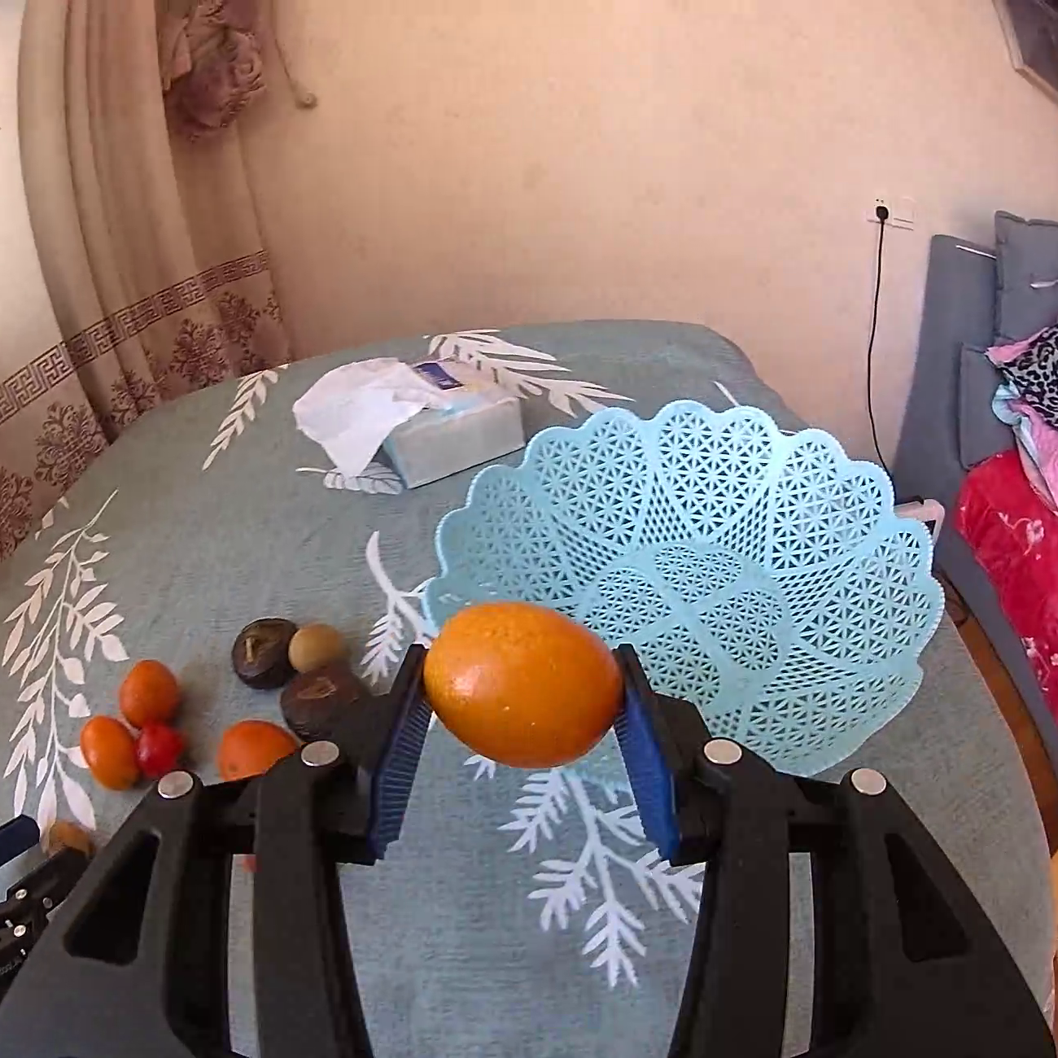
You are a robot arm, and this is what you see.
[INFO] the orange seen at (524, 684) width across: 1.7 in.
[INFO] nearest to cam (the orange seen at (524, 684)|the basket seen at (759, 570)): The orange.
